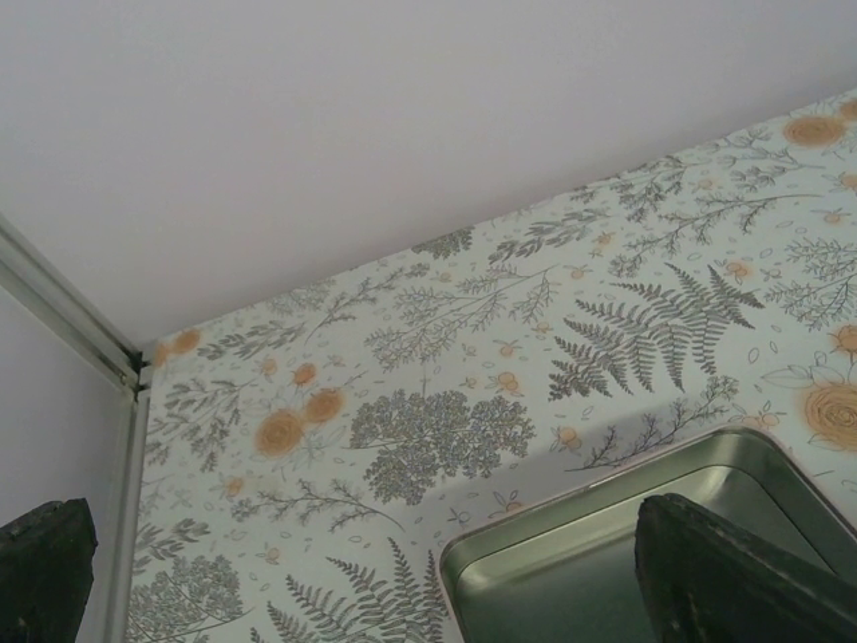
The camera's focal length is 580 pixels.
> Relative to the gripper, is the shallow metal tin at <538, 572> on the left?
no
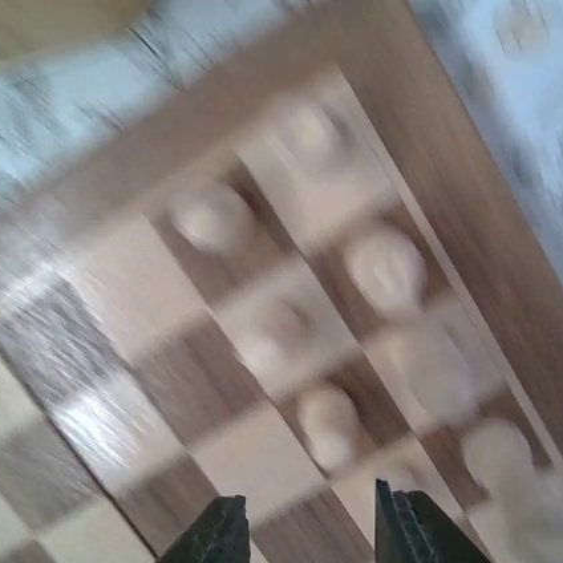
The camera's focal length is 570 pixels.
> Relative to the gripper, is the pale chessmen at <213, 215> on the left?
yes
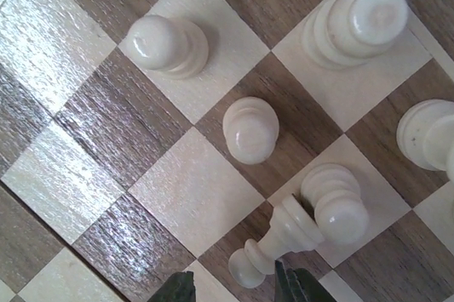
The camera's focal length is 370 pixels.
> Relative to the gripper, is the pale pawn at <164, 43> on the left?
yes
